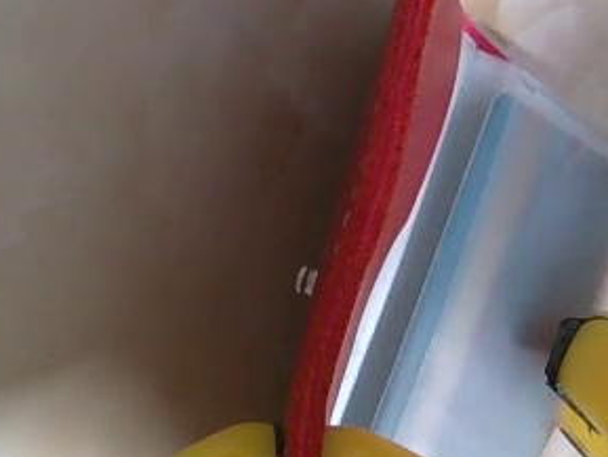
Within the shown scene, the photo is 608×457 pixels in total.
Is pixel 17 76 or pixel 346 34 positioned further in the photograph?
pixel 346 34

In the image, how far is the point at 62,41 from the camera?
9.4 cm

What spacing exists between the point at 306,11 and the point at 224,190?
3.0 cm

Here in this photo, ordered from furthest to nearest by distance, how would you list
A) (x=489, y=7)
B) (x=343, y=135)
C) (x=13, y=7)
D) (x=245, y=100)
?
(x=489, y=7) → (x=343, y=135) → (x=245, y=100) → (x=13, y=7)

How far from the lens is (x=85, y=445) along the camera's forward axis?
0.116 m

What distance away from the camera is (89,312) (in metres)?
0.110

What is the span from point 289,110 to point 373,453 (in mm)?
59

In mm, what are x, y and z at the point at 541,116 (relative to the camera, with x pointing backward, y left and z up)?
(-164, -47, 22)

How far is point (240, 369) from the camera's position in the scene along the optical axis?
137mm

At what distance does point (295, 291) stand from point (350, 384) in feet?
0.066

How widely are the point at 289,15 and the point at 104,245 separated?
0.142 feet

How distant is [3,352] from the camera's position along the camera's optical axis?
101 mm

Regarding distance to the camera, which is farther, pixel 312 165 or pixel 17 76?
pixel 312 165

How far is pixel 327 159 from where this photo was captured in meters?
0.138

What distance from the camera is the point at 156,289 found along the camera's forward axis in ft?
0.387

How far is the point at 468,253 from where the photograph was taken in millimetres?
159

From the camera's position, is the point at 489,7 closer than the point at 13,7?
No

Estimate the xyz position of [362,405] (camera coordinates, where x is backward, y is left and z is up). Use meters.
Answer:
(-0.152, -0.011, -0.032)

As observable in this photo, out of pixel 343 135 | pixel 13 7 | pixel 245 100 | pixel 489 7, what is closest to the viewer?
pixel 13 7

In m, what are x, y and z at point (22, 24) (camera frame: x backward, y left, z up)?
(-0.090, 0.031, 0.023)

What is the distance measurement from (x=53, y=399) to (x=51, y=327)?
0.011 metres

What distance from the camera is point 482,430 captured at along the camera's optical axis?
0.182 metres

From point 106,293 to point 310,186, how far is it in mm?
41
